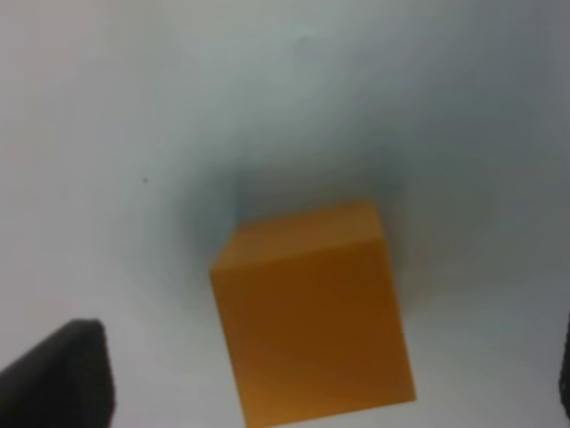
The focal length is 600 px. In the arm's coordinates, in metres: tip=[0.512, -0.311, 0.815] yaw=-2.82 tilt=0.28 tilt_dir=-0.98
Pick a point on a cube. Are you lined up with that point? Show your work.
Cube: at (314, 314)
Going straight down, the gripper lands at: (324, 328)
Offset right in the picture: about -0.002 m
Offset up in the picture: about 0.003 m
Picture right, in the arm's axes = (cos(yaw), sin(yaw)) = (cos(-2.82), sin(-2.82)) = (-0.949, -0.316)
Picture up, in the arm's axes = (-sin(yaw), cos(yaw)) = (0.316, -0.949)
Move = offset right * picture right + offset up * picture up = -0.002 * (-0.949, -0.316) + 0.003 * (0.316, -0.949) = (0.003, -0.002) m
Goal = tip + move = (0.512, -0.311) + (0.003, -0.002) = (0.515, -0.313) m
Length of the move = sqrt(0.003^2 + (-0.002)^2) = 0.004 m
Lined up (within 0.02 m)? 0.004 < 0.02, so yes
